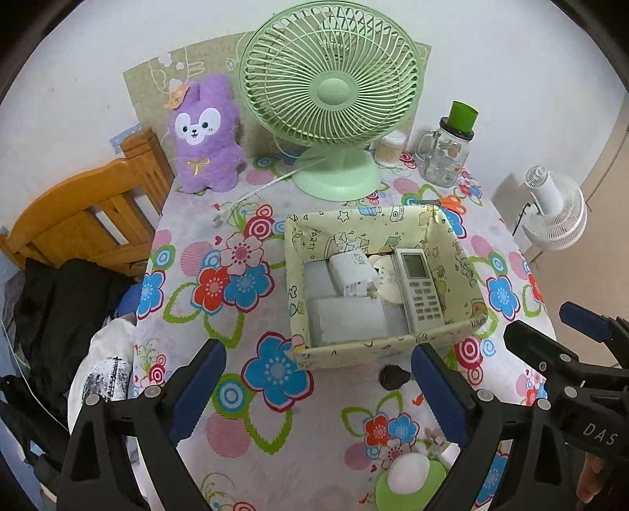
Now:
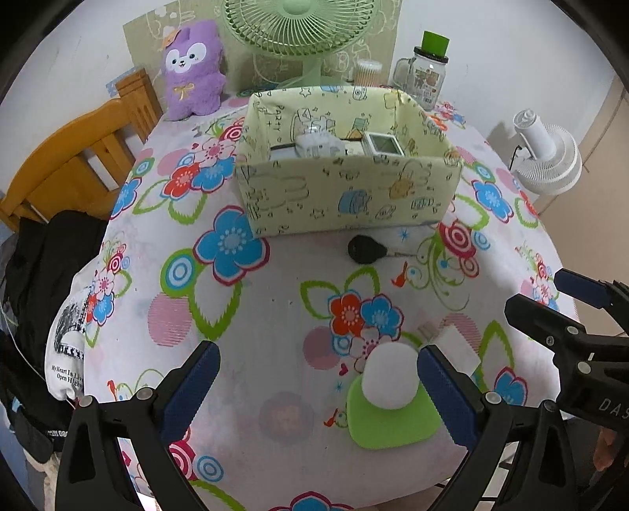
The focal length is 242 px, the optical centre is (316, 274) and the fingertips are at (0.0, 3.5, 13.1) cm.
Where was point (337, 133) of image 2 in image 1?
[369, 250]
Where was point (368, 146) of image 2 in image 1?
[399, 268]
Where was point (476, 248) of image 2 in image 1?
[483, 356]
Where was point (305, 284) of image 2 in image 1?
[345, 410]
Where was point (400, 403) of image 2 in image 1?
[413, 490]
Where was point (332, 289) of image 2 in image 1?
[366, 413]
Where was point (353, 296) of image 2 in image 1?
[382, 417]
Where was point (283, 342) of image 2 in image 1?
[329, 454]
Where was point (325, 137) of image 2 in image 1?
[361, 266]
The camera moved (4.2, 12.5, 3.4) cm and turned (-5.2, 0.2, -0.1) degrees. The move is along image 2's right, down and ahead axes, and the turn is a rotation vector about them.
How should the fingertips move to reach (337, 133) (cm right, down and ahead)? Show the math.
Match in image 1: (369, 250)
Lens distortion: too large to triangulate
Depth by eye ≈ 27.9 cm
Right of the camera ≈ 2.7 cm
Down from the camera ≈ -18.6 cm
Offset = (right, down, depth) - fingertips = (2.7, -18.6, 27.9) - (0.0, 3.5, 13.1) = (2.7, -22.1, 14.8) cm
Between the fingers? no
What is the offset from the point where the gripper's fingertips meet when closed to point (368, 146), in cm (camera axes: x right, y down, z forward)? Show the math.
Match in image 1: (399, 268)
Lens distortion: too large to triangulate
Depth by eye ≈ 26.5 cm
Right of the camera ≈ 6.4 cm
Down from the camera ≈ -15.9 cm
Offset = (right, down, depth) - fingertips = (6.4, -15.9, 26.5) - (0.0, 3.5, 13.1) = (6.4, -19.4, 13.4) cm
Between the fingers? no
